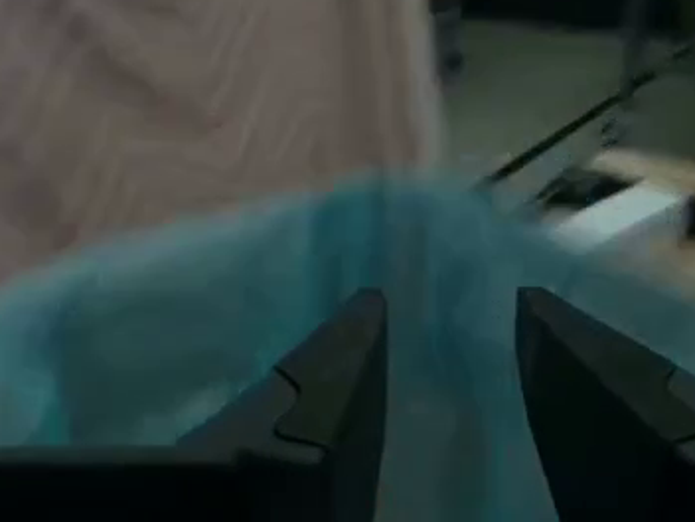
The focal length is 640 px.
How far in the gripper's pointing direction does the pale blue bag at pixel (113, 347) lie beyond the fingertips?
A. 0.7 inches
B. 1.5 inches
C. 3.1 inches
C
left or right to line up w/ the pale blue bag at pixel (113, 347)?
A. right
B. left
B
